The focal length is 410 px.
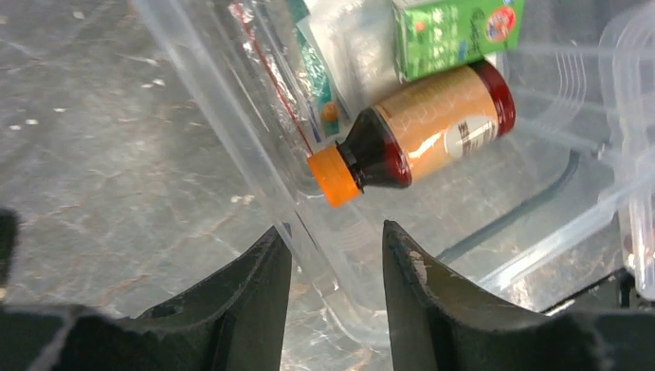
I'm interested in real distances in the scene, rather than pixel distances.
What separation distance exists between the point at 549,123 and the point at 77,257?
308 millimetres

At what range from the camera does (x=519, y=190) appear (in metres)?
0.295

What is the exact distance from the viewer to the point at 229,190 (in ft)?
0.774

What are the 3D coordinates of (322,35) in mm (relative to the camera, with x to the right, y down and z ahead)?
(-2, -66, 179)

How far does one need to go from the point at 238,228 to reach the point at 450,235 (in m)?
0.149

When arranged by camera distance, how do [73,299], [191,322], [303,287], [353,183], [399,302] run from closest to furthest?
[191,322] < [399,302] < [353,183] < [73,299] < [303,287]

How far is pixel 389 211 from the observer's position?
0.887ft

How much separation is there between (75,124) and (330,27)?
0.133m

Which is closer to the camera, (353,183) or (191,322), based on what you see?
(191,322)

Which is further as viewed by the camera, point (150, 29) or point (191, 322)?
point (150, 29)

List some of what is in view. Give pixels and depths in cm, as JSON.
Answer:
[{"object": "green carton", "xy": [458, 24], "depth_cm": 17.0}, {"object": "brown bottle", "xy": [427, 134], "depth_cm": 17.5}]

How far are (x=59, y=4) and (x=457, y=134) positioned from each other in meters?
0.186

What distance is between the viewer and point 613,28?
0.264m

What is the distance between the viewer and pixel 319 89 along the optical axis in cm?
20.3

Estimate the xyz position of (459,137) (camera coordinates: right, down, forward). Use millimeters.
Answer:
(58, -21, 179)

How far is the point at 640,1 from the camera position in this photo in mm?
265

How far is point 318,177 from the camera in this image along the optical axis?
182 millimetres

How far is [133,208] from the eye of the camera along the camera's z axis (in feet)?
0.737
